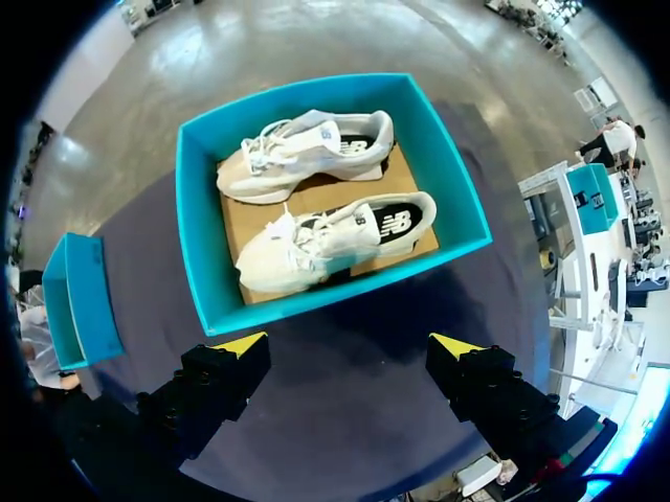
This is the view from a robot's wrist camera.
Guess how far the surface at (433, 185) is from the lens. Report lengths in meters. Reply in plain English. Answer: From the viewpoint of this photo, the surface at (433, 185) is 0.332 m away.
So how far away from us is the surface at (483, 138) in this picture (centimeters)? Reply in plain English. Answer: Looking through the camera, the surface at (483, 138) is about 43.4 cm away.
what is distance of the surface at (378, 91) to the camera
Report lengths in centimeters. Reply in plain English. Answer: The camera sees the surface at (378, 91) at a depth of 29.0 cm.
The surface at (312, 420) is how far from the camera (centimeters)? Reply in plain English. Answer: From the lens, the surface at (312, 420) is about 33.0 cm away.
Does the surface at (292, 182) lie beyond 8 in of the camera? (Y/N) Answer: Y
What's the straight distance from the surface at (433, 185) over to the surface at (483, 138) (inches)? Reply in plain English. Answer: The surface at (433, 185) and the surface at (483, 138) sit about 11.7 in from each other.
